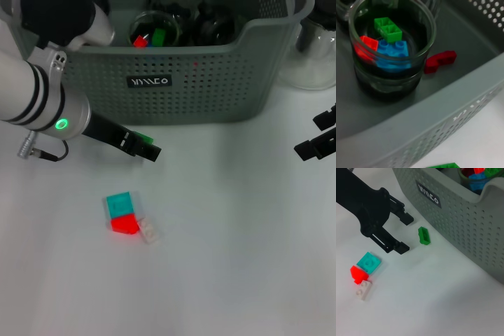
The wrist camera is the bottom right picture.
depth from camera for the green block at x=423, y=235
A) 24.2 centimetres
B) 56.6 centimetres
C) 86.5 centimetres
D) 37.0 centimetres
D)
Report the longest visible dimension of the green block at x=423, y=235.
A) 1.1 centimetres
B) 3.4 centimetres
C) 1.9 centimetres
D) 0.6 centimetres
B)
